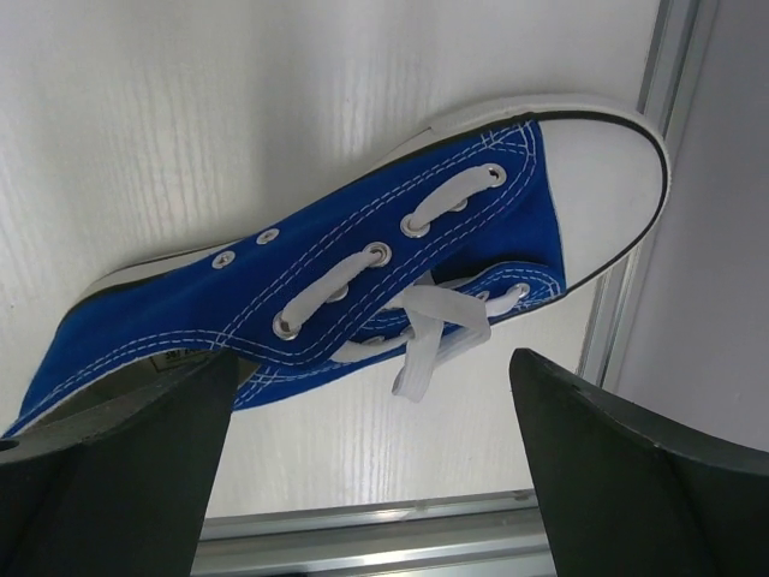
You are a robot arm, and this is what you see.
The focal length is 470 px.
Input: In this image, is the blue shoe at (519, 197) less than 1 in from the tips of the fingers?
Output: No.
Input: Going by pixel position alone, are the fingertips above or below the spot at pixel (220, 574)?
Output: Above.
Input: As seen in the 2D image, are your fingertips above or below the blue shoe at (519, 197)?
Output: Below.
